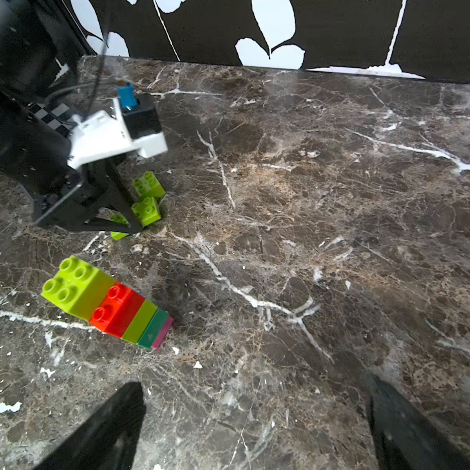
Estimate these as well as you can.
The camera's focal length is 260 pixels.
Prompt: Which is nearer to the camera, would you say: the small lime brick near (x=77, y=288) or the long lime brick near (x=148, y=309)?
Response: small lime brick

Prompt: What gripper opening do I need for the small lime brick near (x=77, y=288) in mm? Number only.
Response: 35

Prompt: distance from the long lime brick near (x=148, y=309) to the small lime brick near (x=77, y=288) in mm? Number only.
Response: 56

